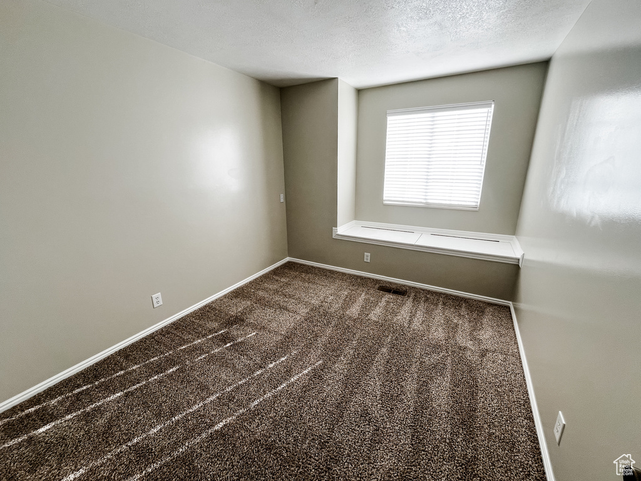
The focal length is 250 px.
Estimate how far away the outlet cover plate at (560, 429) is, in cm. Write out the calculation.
Opposite edges: (559, 410), (557, 444)
True span ≈ 15.3 cm
Span in pixels = √((559 − 557)² + (444 − 410)²) = 34 px
Distance = focal length × true span / span in pixels = 250 × 15.3 / 34 = 112.5 cm
